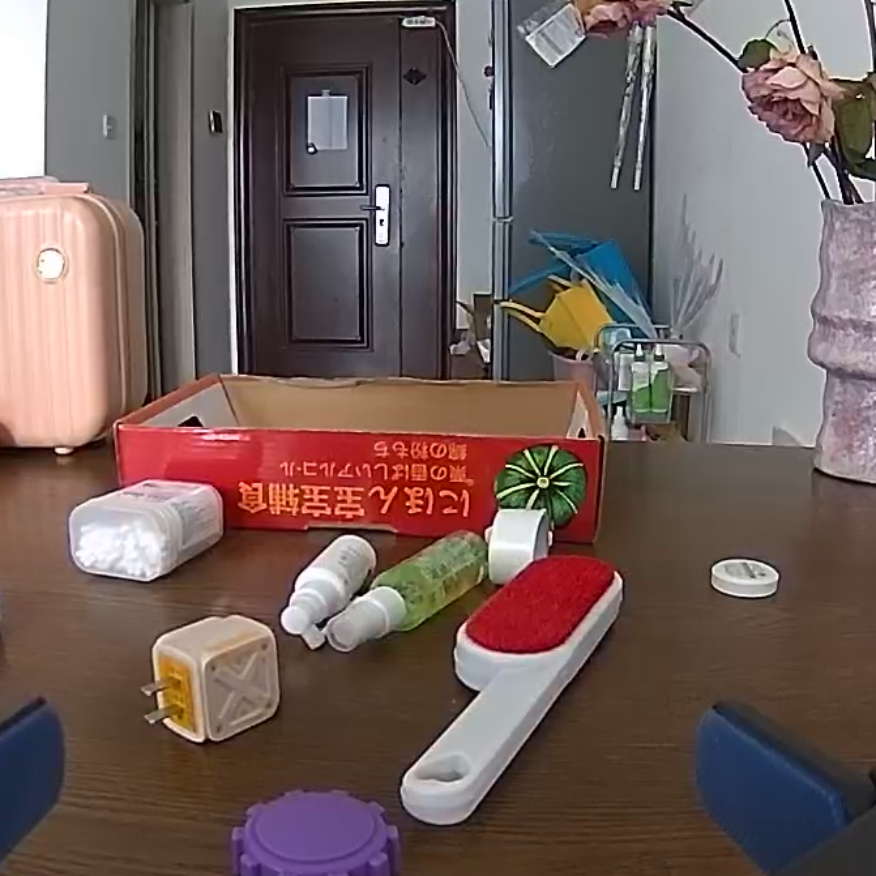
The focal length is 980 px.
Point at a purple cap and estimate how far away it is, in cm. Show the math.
Pixel: (316, 851)
Endpoints: (231, 855), (400, 855)
Span in the image = 400 − 231 = 169 px
Physical span ≈ 5.3 cm
Depth = focal length × physical span ÷ span in the image = 980 × 5.3 ÷ 169 = 30.7 cm
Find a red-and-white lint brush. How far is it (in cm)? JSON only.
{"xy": [518, 666], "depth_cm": 40.1}
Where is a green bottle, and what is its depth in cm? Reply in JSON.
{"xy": [421, 581], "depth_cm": 48.9}
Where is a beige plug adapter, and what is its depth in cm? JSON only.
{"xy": [218, 682], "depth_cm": 37.7}
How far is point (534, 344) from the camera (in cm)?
325.8
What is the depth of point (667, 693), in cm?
41.8
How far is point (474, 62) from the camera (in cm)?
465.6
